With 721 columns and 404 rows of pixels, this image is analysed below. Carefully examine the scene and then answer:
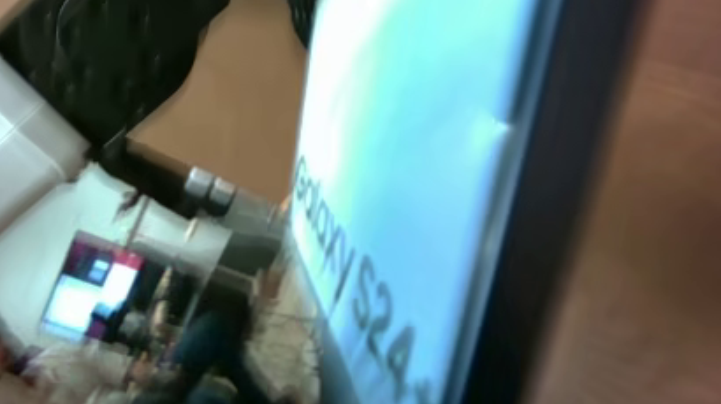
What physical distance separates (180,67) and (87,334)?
2500 mm

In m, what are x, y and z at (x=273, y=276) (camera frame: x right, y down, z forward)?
(-0.545, 0.460, 3.501)

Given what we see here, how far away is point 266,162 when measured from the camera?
82.5cm

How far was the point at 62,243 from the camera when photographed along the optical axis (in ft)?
9.77

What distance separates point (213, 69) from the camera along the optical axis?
770 millimetres

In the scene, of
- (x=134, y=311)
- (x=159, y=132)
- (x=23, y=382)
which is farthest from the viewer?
(x=134, y=311)

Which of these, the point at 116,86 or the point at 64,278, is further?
the point at 64,278

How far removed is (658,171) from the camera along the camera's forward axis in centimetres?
41.9

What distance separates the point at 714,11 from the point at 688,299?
21.2 centimetres

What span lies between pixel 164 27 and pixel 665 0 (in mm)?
439

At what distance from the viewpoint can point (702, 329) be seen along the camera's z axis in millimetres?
348

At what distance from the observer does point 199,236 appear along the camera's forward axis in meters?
3.43

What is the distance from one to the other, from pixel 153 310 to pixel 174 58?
8.041 feet

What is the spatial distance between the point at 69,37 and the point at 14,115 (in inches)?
1.45

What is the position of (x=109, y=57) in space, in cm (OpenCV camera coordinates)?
(-8.4, -4.9, 18.2)

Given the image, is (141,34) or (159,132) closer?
(141,34)

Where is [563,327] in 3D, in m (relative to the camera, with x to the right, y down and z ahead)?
(0.146, 0.091, 0.438)

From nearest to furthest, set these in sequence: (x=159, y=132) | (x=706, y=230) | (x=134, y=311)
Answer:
(x=706, y=230), (x=159, y=132), (x=134, y=311)

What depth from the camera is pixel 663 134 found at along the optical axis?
0.43 meters

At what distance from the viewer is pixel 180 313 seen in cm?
262.4

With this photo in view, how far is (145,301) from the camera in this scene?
96.38 inches

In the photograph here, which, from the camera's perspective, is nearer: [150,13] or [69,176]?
[150,13]

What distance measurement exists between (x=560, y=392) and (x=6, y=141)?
379mm
